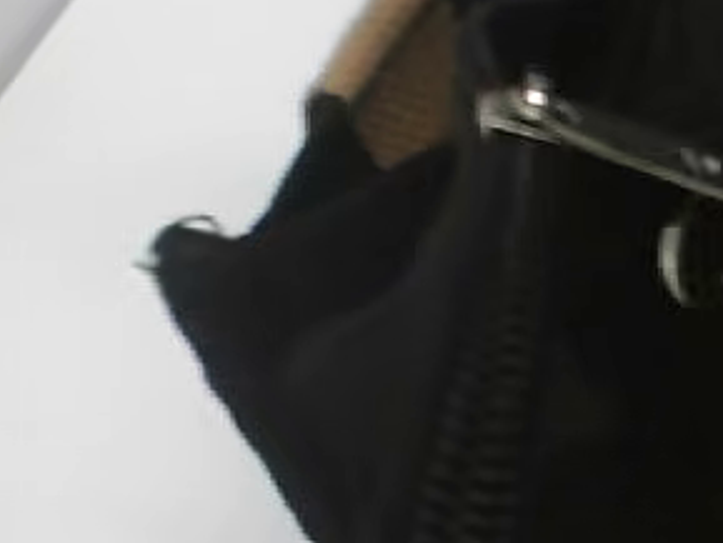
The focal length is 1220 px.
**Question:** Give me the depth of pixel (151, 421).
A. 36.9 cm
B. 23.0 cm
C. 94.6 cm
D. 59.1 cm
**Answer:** A

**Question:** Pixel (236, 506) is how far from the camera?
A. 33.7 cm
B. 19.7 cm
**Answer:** A

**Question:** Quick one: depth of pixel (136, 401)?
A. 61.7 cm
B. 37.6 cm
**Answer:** B

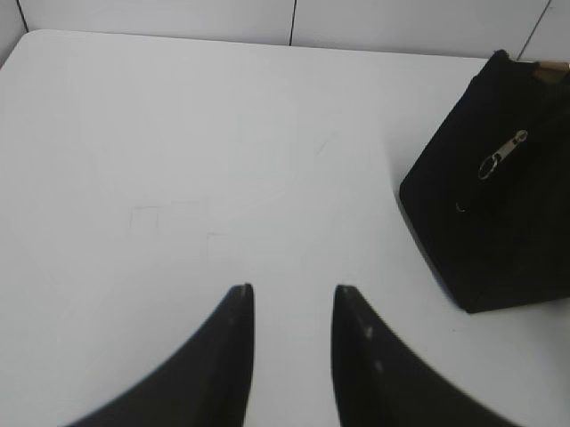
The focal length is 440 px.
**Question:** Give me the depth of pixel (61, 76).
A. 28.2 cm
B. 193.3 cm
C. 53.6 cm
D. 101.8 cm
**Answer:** C

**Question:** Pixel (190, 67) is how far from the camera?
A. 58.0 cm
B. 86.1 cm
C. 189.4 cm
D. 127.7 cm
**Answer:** A

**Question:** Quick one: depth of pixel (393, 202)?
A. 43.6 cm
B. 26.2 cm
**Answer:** A

